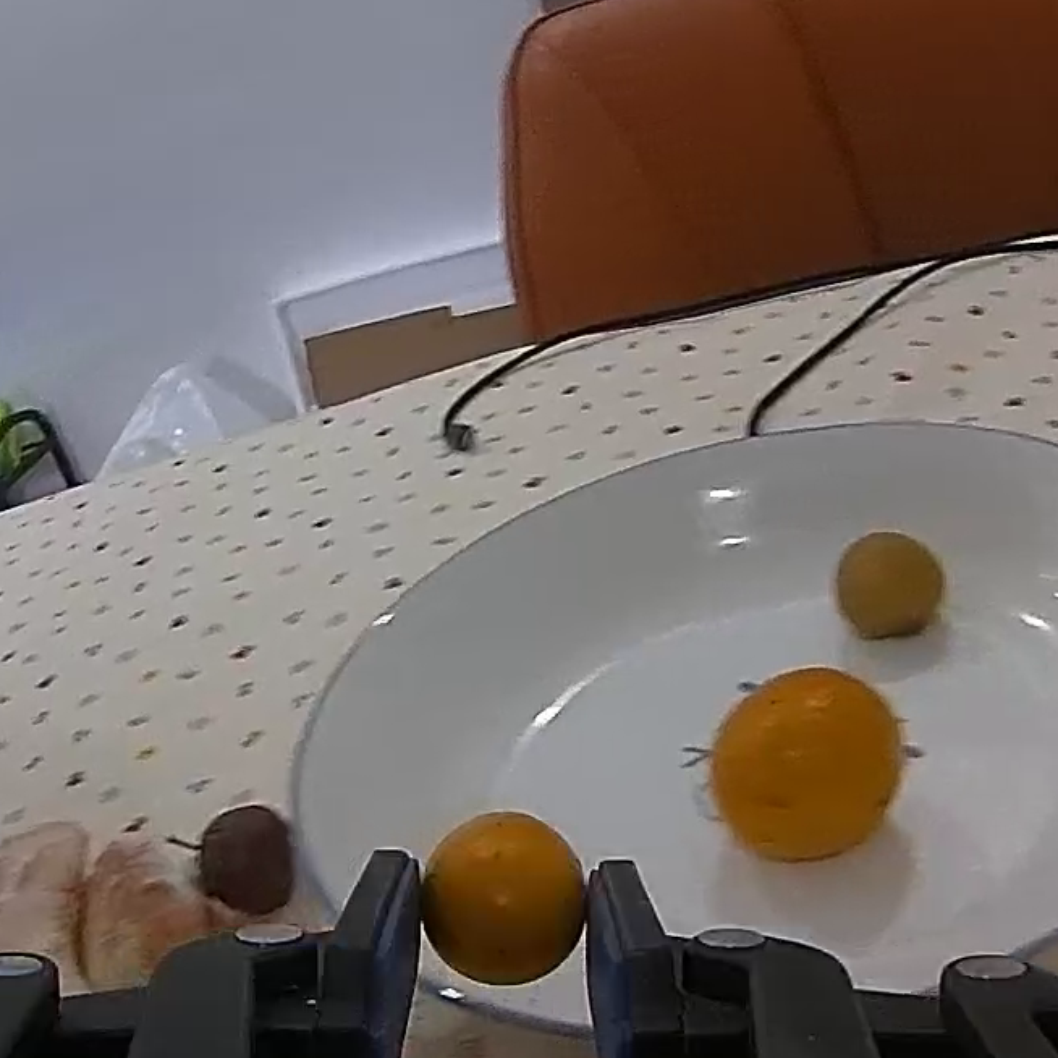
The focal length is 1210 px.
width of the small olive-brown fruit @ (888,583), in m? Number only. -> 0.028
Depth reading at the dark round fruit @ (248,851), in m? Number only. -> 0.273
Identify whichever of the small orange and the small olive-brown fruit @ (888,583) lies farther from the camera. -> small olive-brown fruit
Using depth, how far is the small orange @ (503,900) from the small olive-brown fruit @ (888,583), in m? Number only. -> 0.185
